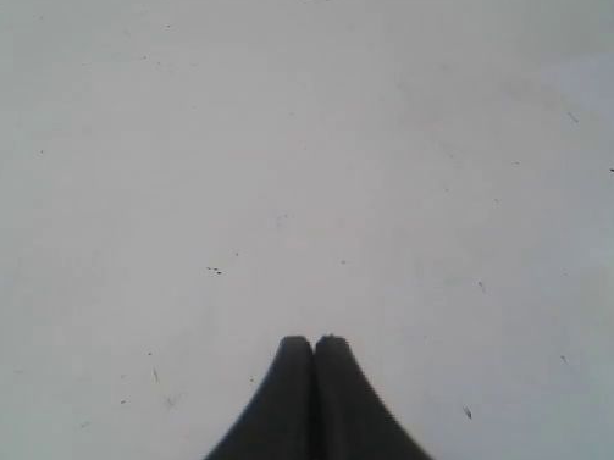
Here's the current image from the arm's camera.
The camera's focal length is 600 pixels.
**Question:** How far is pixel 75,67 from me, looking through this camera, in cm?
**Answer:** 49.2 centimetres

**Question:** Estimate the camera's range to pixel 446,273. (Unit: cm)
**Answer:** 32.7 centimetres

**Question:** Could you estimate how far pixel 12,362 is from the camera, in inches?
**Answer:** 11.2 inches

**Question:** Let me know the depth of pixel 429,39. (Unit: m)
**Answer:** 0.533 metres

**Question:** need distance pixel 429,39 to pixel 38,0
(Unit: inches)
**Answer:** 15.0 inches

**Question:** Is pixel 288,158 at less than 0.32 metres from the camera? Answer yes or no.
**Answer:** no

